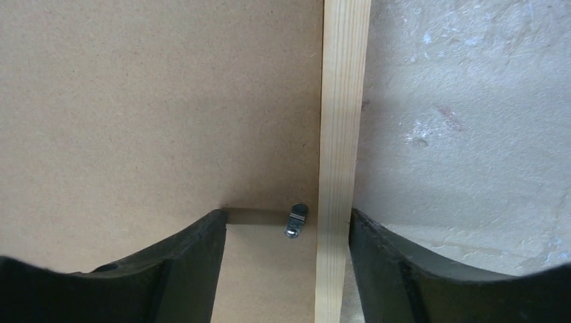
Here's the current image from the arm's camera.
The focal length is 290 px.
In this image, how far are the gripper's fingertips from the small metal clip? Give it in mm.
7 millimeters
